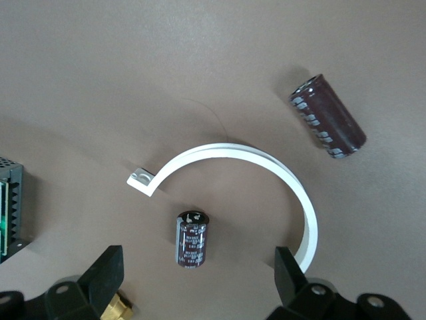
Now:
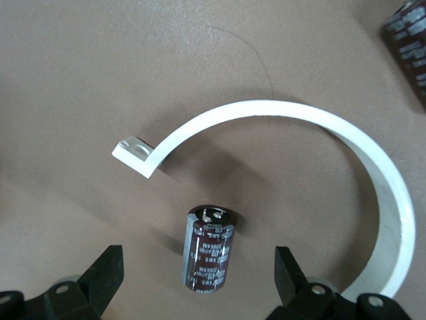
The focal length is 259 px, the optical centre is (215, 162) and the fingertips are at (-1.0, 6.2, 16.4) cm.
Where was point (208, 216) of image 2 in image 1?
[190, 218]
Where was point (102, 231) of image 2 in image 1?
[121, 230]
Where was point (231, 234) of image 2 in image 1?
[205, 229]
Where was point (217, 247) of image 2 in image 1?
[195, 238]
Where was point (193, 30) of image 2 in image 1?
[173, 100]
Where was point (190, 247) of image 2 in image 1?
[179, 238]
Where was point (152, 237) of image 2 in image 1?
[154, 233]
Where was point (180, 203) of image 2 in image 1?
[172, 210]
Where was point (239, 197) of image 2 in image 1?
[211, 204]
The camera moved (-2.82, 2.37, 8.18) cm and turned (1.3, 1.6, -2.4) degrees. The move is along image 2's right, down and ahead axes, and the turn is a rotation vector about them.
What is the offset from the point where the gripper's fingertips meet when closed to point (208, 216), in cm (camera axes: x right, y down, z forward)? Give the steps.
Match in image 1: (190, 218)
Lens distortion: small
Corrected for the turn = (190, 218) rotated by (-1.3, -1.6, 2.4) degrees = (180, 223)
Shift in x = 180 - 208 = -28 px
Pixels from centre = 180 - 215 = -35 px
Depth = (focal length * move right - pixels from centre * move ahead) / shift = (259 * (-2.82) - (-35) * 8.18) / (-28) = (-730.38 - (-286.3)) / (-28) = -444.08 / (-28) = 15.9 cm
Right of the camera = (x - centre x) * depth / focal length = (208 - 215) * 15.9 / 259 = -0.4 cm
Down from the camera = (y - centre y) * depth / focal length = (216 - 162) * 15.9 / 259 = 3.3 cm
From the fingertips = (right, down, depth) - fingertips = (-0.4, 3.3, 15.9) - (-1.0, 6.2, 16.4) = (0.6, -2.9, -0.5) cm
Between the fingers? no
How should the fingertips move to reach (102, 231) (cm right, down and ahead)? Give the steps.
Match in image 1: (121, 230)
Lens distortion: small
Corrected for the turn = (121, 230) rotated by (-1.3, -1.6, 2.4) degrees = (109, 233)
Shift in x = 109 - 102 = 7 px, too small to triangulate
Depth ≈ 18.8 cm
Right of the camera = (x - centre x) * depth / focal length = (102 - 215) * 18.8 / 259 = -8.2 cm
Down from the camera = (y - centre y) * depth / focal length = (231 - 162) * 18.8 / 259 = 5.0 cm
From the fingertips = (right, down, depth) - fingertips = (-8.2, 5.0, 18.8) - (-1.0, 6.2, 16.4) = (-7.2, -1.2, 2.4) cm
Between the fingers? no
